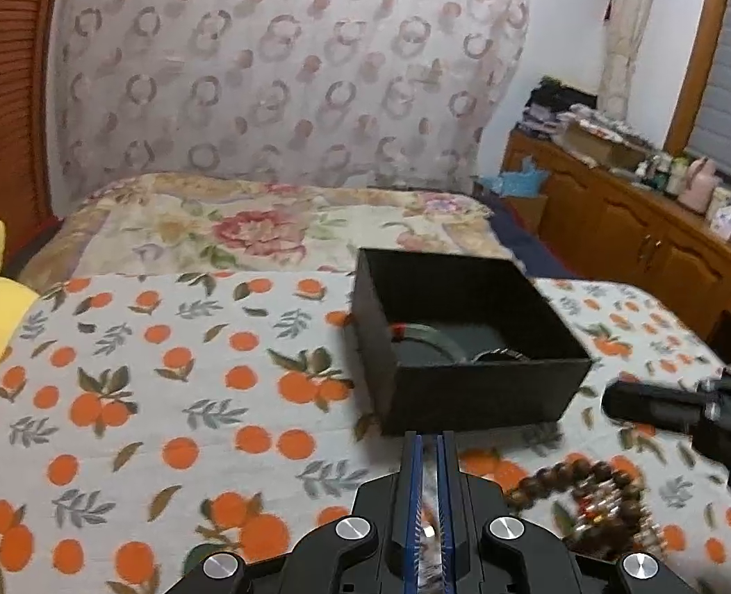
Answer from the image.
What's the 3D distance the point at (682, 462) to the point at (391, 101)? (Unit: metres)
about 2.063 metres

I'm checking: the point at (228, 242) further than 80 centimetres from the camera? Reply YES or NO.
YES

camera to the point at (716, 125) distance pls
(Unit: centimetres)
about 136.2 centimetres

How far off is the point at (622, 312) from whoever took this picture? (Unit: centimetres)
about 41.7 centimetres

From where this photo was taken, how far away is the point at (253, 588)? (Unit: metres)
about 0.066 metres

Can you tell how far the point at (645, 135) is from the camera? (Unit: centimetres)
about 171.3 centimetres

